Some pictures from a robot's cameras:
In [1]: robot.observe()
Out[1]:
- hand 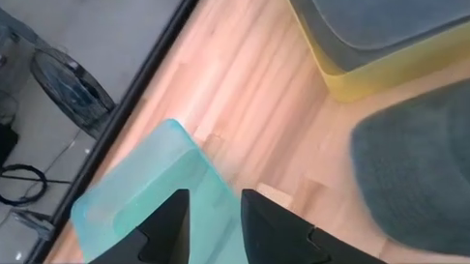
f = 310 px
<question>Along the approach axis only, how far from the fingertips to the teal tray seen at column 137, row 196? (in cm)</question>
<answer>30.0</answer>
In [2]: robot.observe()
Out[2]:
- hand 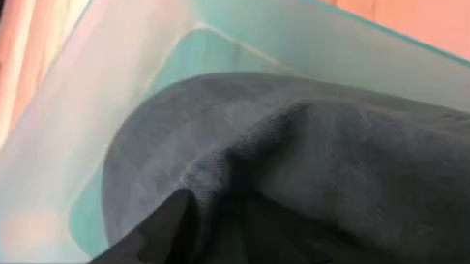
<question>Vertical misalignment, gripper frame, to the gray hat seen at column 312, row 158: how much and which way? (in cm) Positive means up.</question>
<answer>+2.2</answer>
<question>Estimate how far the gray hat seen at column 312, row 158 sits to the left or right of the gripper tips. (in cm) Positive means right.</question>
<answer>+2.7</answer>
